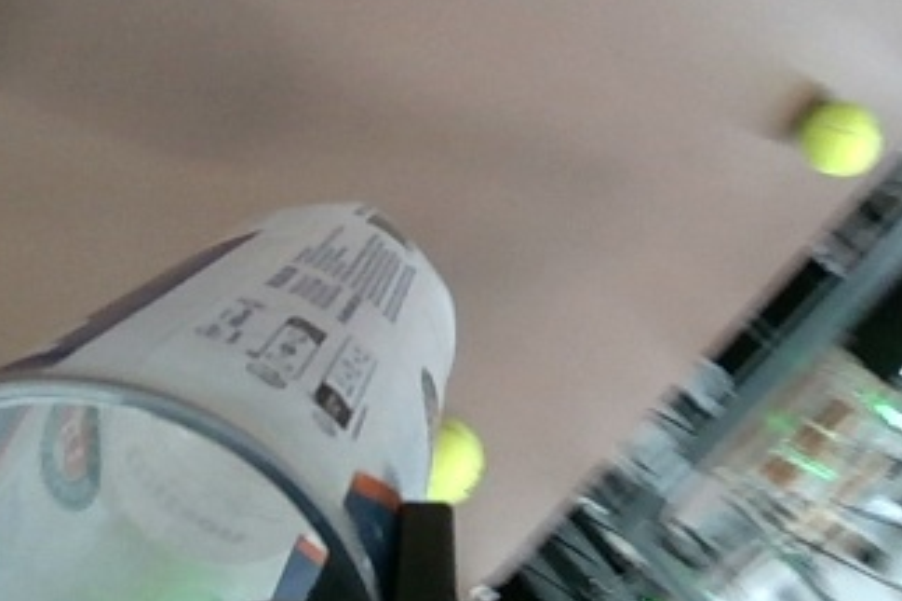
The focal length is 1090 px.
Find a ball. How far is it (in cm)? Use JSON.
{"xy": [841, 135], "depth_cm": 91.5}
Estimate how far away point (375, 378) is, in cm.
16.4
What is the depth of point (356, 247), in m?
0.210
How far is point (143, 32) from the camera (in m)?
0.416
